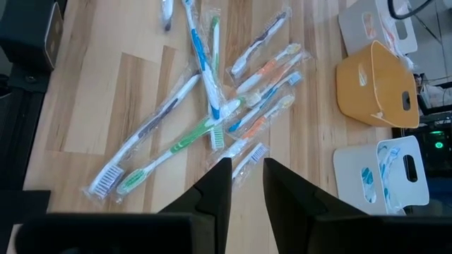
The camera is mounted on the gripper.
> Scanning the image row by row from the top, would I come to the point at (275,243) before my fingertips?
No.
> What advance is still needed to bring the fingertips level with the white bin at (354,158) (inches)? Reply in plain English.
Looking down the gripper's axis, the fingertips are behind the white bin at (354,158) by 10.2 in.
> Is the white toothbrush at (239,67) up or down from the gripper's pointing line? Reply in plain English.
In the tool frame, the vertical direction toward the white toothbrush at (239,67) is up.
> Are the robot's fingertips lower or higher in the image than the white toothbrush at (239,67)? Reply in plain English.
In the image, the robot's fingertips appear lower than the white toothbrush at (239,67).
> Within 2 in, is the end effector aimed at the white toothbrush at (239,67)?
yes
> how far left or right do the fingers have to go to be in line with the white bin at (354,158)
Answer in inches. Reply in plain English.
For the fingers to line up with the white bin at (354,158), the hand should shift 8.4 in to the right.
